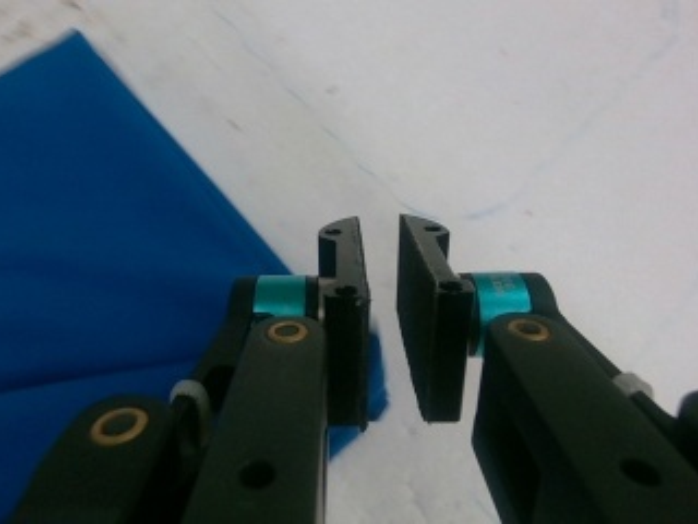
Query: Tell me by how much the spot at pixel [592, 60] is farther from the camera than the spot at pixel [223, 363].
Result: 130 millimetres
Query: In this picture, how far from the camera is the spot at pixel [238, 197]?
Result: 162 millimetres
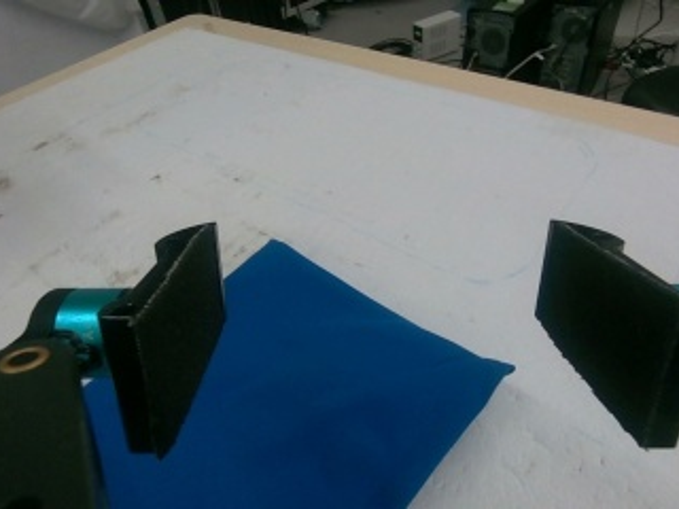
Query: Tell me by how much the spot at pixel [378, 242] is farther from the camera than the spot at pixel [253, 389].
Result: 69 millimetres
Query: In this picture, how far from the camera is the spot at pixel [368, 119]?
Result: 420 millimetres
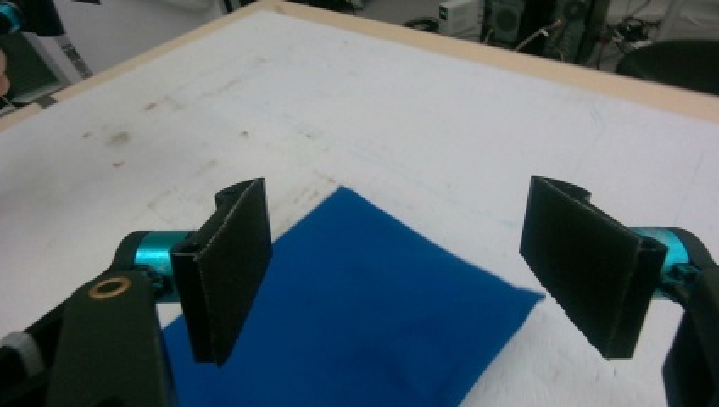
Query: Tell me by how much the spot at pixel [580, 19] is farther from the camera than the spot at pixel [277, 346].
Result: 1211 millimetres
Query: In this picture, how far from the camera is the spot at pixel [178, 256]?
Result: 69 millimetres
